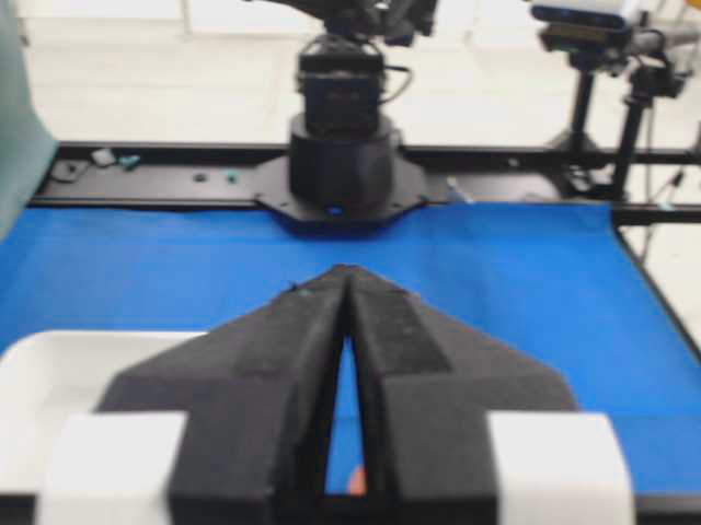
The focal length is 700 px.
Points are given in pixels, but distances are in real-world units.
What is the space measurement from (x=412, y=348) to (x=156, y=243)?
2.244ft

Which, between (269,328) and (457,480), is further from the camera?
(269,328)

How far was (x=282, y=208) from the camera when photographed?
0.78 metres

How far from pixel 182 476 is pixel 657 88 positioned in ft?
2.70

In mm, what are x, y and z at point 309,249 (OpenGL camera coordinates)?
(-31, 9, -746)

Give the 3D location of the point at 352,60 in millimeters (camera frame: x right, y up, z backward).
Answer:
(14, 201, -707)

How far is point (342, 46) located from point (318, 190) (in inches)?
6.11

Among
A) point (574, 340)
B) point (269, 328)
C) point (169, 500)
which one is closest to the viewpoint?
point (169, 500)

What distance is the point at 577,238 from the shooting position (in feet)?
2.55

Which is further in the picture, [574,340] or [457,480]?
[574,340]

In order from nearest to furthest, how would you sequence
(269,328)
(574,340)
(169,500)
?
(169,500) → (269,328) → (574,340)

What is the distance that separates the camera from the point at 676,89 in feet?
2.54

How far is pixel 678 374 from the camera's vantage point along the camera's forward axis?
584mm

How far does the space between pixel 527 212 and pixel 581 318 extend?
0.21 metres

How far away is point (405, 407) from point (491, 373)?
0.01 m

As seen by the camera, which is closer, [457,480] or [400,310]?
[457,480]

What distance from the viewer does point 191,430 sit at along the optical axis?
0.248 feet

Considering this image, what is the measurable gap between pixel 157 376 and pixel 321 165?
67.3 centimetres

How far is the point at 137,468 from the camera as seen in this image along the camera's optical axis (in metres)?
0.07

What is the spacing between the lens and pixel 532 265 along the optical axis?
72.8 cm

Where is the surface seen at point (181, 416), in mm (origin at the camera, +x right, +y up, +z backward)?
(-17, -18, -77)

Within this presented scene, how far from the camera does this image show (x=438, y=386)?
0.08m

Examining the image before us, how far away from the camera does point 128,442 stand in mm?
74
